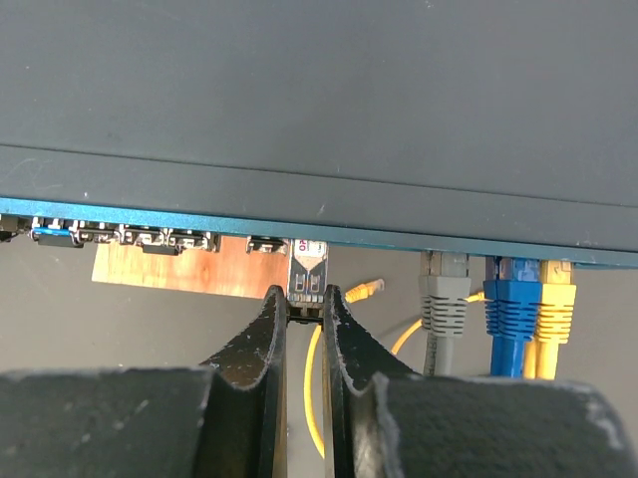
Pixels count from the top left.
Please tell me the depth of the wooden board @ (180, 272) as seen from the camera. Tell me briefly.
Roughly 0.400m from the viewpoint.
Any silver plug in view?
Yes
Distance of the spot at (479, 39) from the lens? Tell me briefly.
Depth: 0.135m.
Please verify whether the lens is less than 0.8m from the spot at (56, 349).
Yes
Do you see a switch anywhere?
Yes
